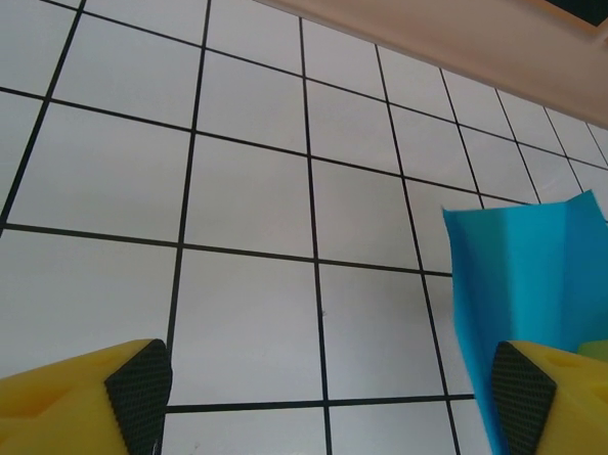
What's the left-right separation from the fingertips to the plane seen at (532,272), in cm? right by 11 cm
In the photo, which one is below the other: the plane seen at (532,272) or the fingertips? the fingertips
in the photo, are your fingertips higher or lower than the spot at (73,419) higher
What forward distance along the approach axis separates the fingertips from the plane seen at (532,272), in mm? 106 mm
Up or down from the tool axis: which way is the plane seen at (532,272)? down
